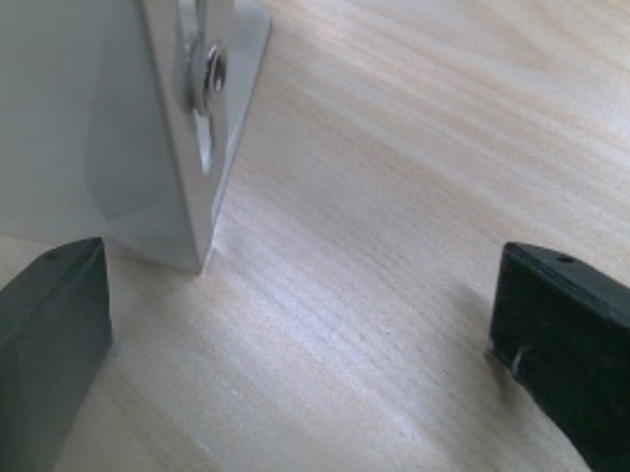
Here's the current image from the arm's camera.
How far is the surface at (219, 382) located from the surface at (228, 361)? Measure in m. 0.005
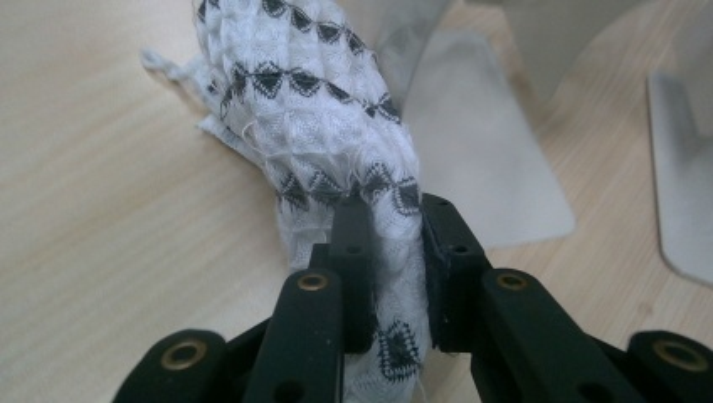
How far is the surface at (451, 31) located from the bunched white cloth at (320, 126)? Measure in m. 0.160
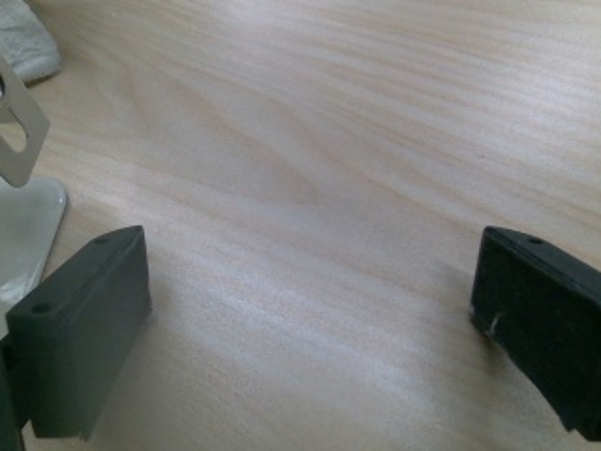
How far is the surface at (575, 62) located from the surface at (183, 247)? Measure in m. 0.150
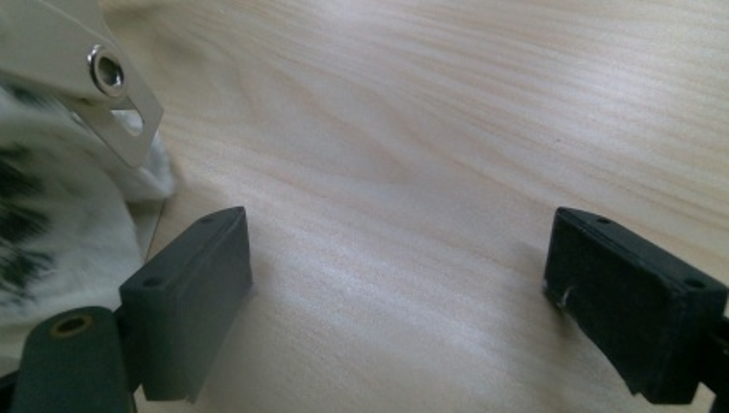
How far is the metal hinge link at (116, 95) located from the surface at (78, 76)? Measure in m. 0.007
